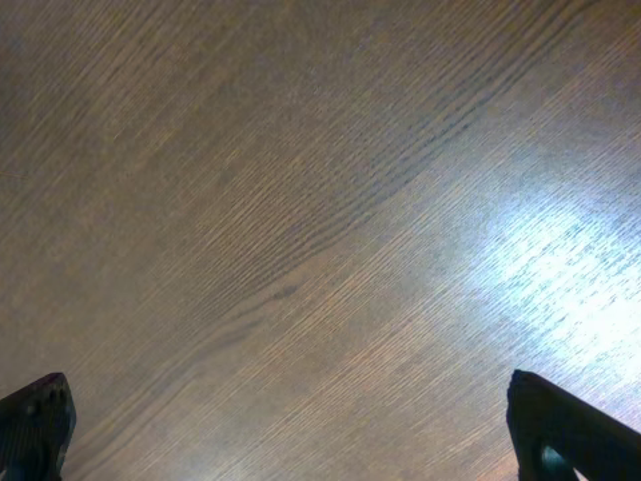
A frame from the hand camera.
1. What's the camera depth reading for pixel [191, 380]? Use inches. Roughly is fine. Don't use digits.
Thirteen inches.
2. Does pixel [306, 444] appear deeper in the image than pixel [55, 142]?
Yes.
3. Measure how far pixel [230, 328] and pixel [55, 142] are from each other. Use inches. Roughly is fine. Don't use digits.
Seven inches.
